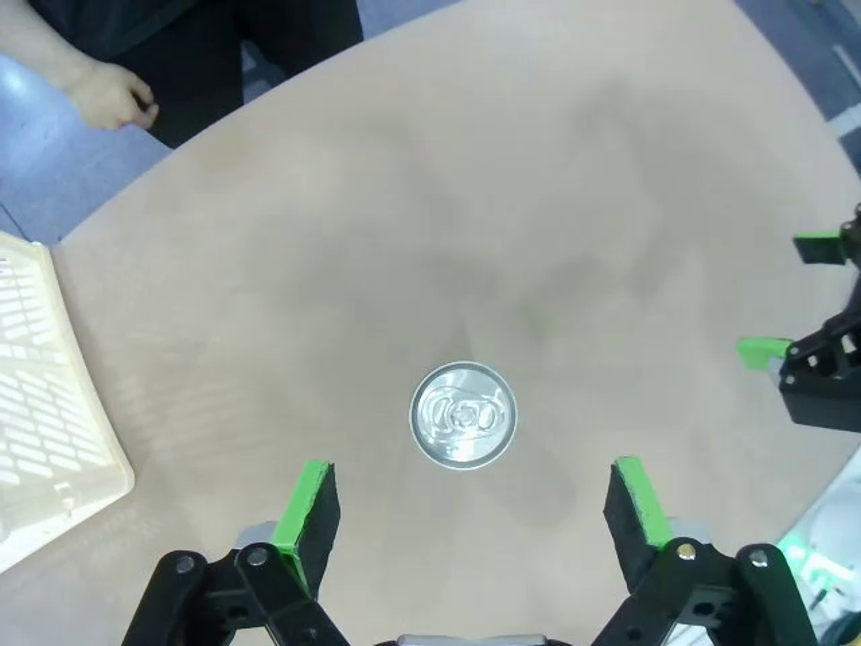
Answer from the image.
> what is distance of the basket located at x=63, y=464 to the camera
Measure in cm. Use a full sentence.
The basket located at x=63, y=464 is at a depth of 26.4 cm.
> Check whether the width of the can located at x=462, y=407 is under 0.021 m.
no
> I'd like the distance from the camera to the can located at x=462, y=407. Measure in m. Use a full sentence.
The range from the camera to the can located at x=462, y=407 is 0.228 m.
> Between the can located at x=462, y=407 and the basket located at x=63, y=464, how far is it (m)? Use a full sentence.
As the crow flies, the basket located at x=63, y=464 to the can located at x=462, y=407 is 0.279 m.
